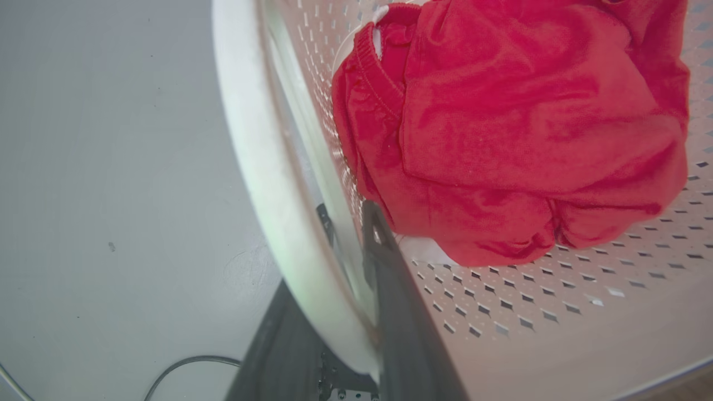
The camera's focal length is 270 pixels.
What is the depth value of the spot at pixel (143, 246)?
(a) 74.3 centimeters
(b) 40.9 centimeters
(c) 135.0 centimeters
b
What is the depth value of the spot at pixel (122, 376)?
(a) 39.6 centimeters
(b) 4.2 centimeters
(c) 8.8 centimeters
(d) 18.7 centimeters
a
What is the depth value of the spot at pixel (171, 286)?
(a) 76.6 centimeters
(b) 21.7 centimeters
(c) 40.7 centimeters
c
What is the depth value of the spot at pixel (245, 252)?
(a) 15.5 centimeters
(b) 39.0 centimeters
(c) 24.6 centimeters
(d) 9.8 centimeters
b
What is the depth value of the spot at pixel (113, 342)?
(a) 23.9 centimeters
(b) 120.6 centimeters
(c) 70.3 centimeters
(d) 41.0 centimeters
d
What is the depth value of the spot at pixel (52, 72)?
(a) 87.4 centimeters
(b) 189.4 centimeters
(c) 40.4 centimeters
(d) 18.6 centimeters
c
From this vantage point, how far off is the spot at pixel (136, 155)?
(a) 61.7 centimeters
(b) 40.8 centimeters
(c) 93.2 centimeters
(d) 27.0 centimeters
b
